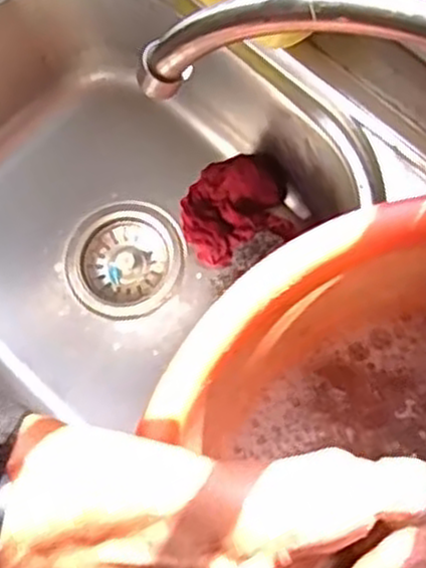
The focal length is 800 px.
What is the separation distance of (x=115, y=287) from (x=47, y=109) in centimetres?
18.5

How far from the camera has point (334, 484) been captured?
13.88 inches

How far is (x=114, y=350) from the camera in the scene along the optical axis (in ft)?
2.420

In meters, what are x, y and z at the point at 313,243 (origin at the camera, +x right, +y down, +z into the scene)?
(0.055, -0.022, 0.432)

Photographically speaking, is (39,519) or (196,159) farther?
(196,159)

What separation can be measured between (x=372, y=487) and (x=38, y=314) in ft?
1.518

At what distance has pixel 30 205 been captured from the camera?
0.773 m

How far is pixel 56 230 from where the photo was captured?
0.774 m

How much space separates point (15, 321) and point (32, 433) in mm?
430

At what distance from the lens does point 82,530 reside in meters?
0.328

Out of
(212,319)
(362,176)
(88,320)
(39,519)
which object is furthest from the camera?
(88,320)

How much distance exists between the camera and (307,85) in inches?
23.15

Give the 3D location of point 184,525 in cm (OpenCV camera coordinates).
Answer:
(-1.1, 9.4, 33.4)

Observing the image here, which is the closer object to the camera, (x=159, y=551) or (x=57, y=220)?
(x=159, y=551)

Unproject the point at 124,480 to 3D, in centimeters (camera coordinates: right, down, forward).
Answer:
(-3.5, 7.7, 33.6)

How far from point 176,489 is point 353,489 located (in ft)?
0.248

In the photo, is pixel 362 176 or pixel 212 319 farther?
pixel 362 176

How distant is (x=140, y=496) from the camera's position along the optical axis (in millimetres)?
334

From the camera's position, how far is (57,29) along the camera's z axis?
72.2cm

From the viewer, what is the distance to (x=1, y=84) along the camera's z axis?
2.416 feet

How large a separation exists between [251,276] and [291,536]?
142 millimetres

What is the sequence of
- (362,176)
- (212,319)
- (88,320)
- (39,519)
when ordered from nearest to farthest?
1. (39,519)
2. (212,319)
3. (362,176)
4. (88,320)

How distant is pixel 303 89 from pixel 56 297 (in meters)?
0.312
